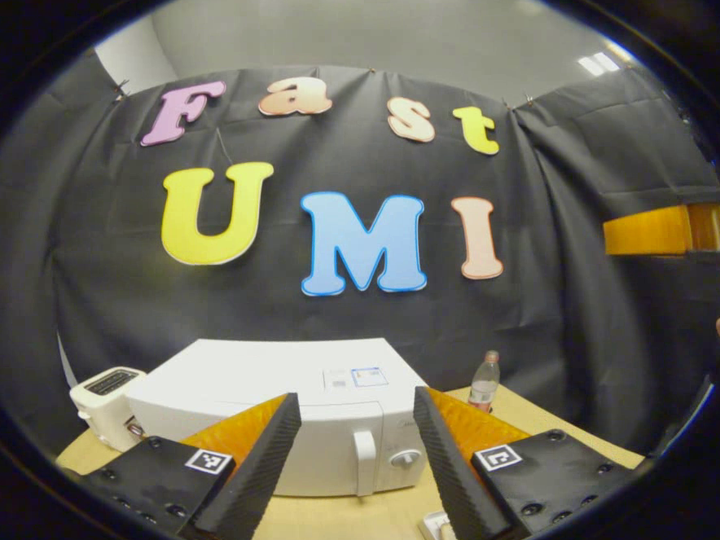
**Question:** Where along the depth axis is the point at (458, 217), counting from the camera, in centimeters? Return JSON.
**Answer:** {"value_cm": 79.1}

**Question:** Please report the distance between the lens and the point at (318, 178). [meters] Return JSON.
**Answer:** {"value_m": 0.704}

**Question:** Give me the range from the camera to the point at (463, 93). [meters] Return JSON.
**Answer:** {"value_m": 0.883}

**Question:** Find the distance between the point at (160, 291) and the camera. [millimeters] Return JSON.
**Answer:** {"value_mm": 551}

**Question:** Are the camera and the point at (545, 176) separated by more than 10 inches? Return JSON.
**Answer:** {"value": true}

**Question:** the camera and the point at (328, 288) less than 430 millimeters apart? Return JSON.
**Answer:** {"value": false}

